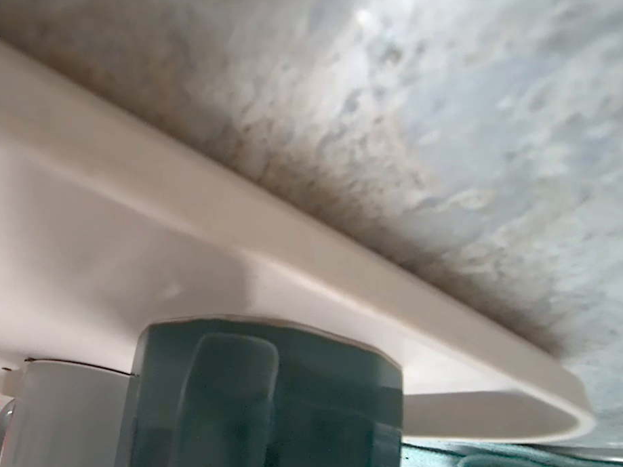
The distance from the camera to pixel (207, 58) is 0.051 m.
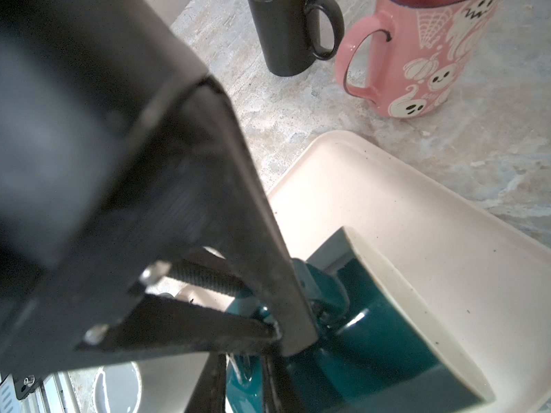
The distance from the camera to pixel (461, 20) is 0.192 m.
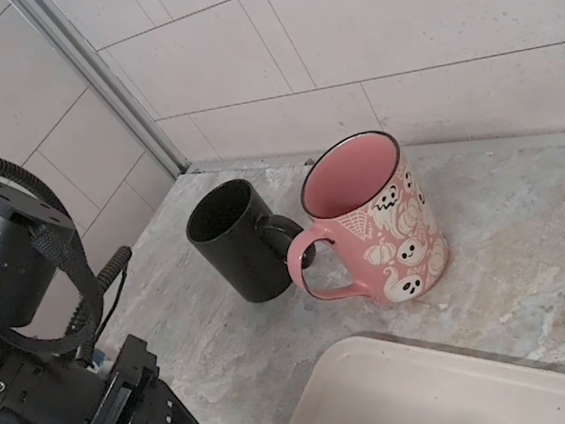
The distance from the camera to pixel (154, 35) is 0.731 m.
